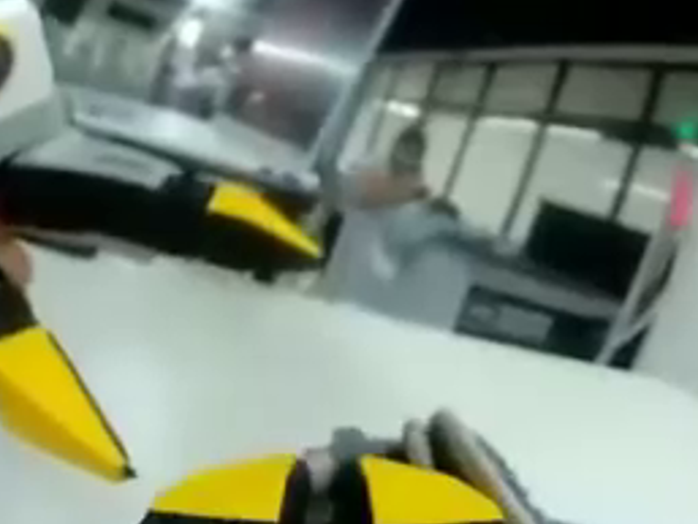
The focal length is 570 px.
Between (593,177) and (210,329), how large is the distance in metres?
4.043

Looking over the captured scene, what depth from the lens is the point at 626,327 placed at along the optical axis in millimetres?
2535

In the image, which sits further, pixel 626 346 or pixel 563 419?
pixel 626 346

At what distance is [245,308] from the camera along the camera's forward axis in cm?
53.9

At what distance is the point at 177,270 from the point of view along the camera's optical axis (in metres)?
0.564

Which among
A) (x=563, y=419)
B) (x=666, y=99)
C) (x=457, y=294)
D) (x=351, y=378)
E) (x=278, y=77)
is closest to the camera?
(x=351, y=378)

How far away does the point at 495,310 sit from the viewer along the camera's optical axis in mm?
2354

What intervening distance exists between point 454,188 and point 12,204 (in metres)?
5.172

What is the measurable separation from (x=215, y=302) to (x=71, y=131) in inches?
12.02

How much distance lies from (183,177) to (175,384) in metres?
0.158

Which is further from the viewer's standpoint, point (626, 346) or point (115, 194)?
point (626, 346)

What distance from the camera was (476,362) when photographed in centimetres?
67.5

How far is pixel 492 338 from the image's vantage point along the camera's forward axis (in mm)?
2391

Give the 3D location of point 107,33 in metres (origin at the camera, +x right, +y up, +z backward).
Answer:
(-2.400, 2.233, -5.037)

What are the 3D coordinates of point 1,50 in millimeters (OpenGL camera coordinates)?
(-123, 72, -167)

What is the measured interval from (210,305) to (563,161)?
13.782 feet

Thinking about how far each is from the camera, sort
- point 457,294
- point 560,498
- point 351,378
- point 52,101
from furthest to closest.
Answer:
1. point 457,294
2. point 351,378
3. point 560,498
4. point 52,101

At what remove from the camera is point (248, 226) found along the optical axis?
219 mm

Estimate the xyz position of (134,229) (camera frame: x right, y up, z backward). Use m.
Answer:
(-0.086, 0.012, -0.220)

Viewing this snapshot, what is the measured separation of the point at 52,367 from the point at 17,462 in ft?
0.316

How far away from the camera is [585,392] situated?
720mm

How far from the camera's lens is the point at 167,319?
43.1cm

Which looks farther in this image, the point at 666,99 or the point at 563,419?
the point at 666,99
